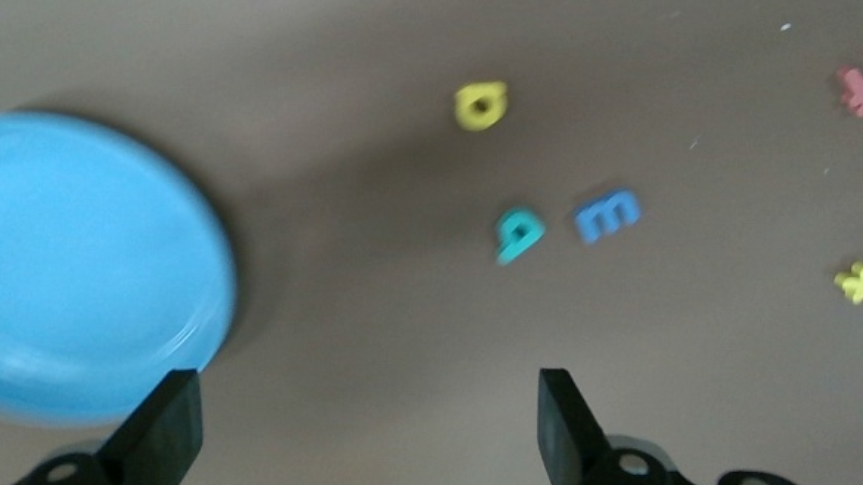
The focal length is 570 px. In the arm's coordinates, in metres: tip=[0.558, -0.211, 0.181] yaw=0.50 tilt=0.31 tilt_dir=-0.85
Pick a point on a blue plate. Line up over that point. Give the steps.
Blue plate: at (83, 270)
Where the gripper would land: (365, 150)
Error right in the picture ≈ -0.172 m
Error up in the picture ≈ -0.065 m
Picture right, in the arm's axes = (cos(yaw), sin(yaw)) = (cos(0.50), sin(0.50)) = (0.878, 0.479)
Picture up, in the arm's axes = (-sin(yaw), cos(yaw)) = (-0.479, 0.878)
Move = error right * picture right + error up * picture up = -0.172 * (0.878, 0.479) + (-0.065) * (-0.479, 0.878) = (-0.120, -0.139) m
New position = tip + move = (0.558, -0.211) + (-0.120, -0.139) = (0.438, -0.350) m
Length of the move = sqrt((-0.120)^2 + (-0.139)^2) = 0.184 m
Lined up before the move (within 0.02 m)? 0.184 >= 0.02, so no
